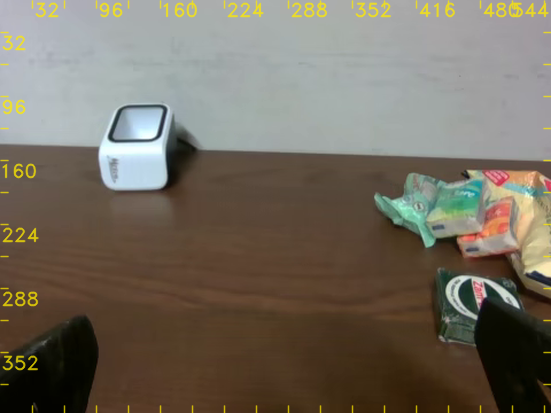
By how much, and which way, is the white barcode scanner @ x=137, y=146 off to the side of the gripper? 0.183 metres left.
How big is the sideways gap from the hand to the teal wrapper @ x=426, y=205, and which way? 0.166 metres right.
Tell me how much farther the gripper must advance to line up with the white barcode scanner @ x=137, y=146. About 0.395 metres.
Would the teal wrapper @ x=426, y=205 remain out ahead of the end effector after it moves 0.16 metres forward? Yes.
